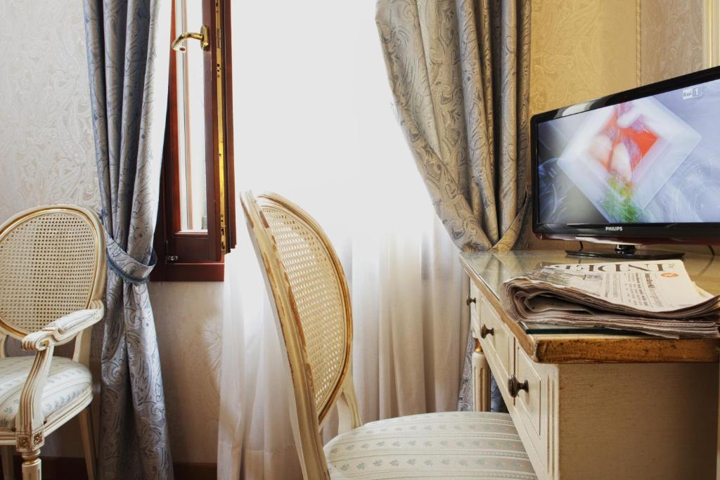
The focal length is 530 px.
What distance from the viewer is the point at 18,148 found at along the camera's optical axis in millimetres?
2127

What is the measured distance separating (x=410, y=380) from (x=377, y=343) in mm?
173

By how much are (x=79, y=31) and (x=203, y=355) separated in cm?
137

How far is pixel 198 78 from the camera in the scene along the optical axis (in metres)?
2.04

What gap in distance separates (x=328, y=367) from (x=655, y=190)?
854mm

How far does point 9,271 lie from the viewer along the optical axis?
6.40 ft

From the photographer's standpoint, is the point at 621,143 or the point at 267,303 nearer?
the point at 621,143

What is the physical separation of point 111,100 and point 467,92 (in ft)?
4.11

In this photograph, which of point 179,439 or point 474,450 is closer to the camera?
point 474,450

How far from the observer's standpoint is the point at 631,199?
130 centimetres

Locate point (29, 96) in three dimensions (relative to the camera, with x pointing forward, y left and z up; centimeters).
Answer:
(211, 132, 57)

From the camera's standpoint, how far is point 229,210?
1.75 meters

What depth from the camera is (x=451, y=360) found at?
73.6 inches

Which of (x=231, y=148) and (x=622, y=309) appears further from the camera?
(x=231, y=148)

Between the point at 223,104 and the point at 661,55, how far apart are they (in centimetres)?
138

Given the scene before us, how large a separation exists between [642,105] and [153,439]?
1854mm

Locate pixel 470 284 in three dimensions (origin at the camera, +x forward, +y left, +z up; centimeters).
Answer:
(178, -37, -15)

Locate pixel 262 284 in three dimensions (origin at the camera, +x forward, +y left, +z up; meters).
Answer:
(1.93, 0.36, -0.16)

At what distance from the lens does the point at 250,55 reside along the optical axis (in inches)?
75.6

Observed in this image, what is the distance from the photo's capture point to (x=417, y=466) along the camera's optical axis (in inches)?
38.6

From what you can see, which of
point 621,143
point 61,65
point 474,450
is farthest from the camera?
point 61,65

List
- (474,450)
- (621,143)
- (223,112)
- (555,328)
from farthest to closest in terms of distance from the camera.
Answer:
(223,112), (621,143), (474,450), (555,328)

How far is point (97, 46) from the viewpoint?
1.88m
